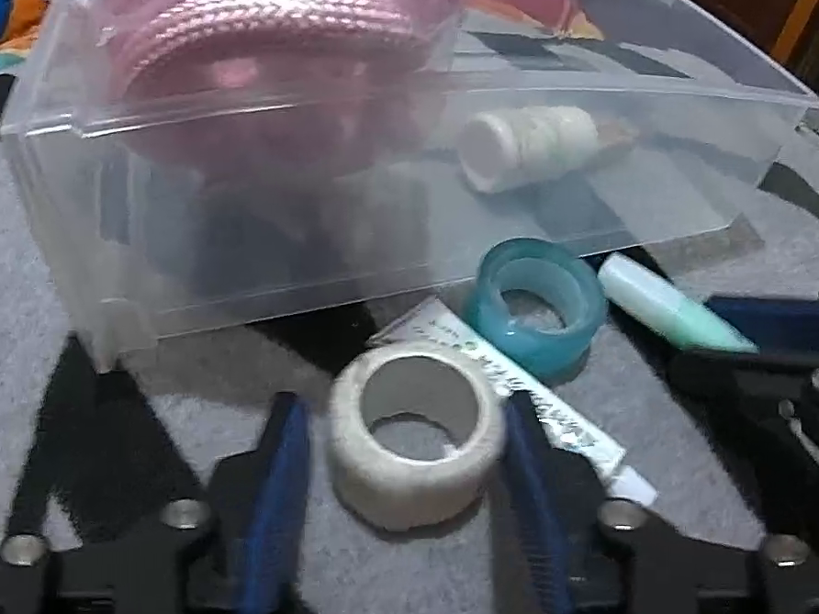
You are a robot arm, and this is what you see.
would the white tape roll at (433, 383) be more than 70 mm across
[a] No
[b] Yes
a
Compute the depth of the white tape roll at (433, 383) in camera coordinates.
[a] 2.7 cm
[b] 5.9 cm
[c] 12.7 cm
c
